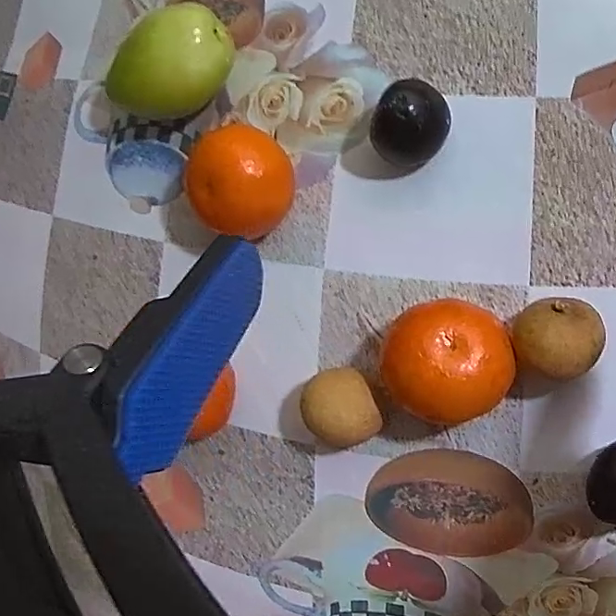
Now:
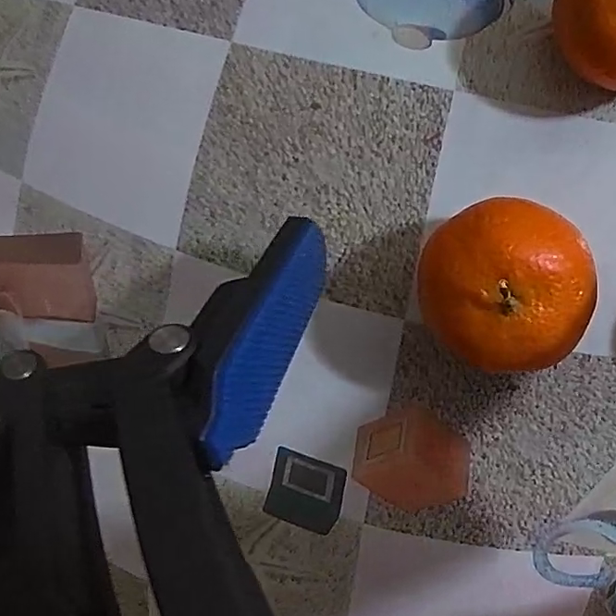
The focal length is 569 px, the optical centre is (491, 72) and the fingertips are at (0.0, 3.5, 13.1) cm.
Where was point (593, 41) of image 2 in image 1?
[200, 209]
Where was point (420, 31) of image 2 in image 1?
[144, 200]
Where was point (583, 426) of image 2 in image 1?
[272, 488]
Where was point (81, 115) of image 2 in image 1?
out of view
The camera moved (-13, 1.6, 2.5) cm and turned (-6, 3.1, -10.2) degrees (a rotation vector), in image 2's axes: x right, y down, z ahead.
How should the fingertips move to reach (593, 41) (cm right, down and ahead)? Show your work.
Same point in image 1: (200, 209)
Lens distortion: too large to triangulate
Estimated depth ≈ 13.2 cm
Right of the camera = (x − centre x) × depth ÷ focal length = (593 − 491) × 13.2 ÷ 569 = 2.4 cm
Down from the camera = (y − centre y) × depth ÷ focal length = (41 − 72) × 13.2 ÷ 569 = -0.7 cm
From the fingertips = (right, down, depth) − fingertips = (2.4, -0.7, 13.2) − (0.0, 3.5, 13.1) = (2.4, -4.2, 0.1) cm
Between the fingers? no
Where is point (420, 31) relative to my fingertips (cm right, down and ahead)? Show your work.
Same point in image 1: (144, 200)
Lens distortion: too large to triangulate
Estimated depth ≈ 15.7 cm
Right of the camera = (x − centre x) × depth ÷ focal length = (420 − 491) × 15.7 ÷ 569 = -2.0 cm
Down from the camera = (y − centre y) × depth ÷ focal length = (31 − 72) × 15.7 ÷ 569 = -1.1 cm
From the fingertips = (right, down, depth) − fingertips = (-2.0, -1.1, 15.7) − (0.0, 3.5, 13.1) = (-2.0, -4.6, 2.6) cm
Between the fingers? no
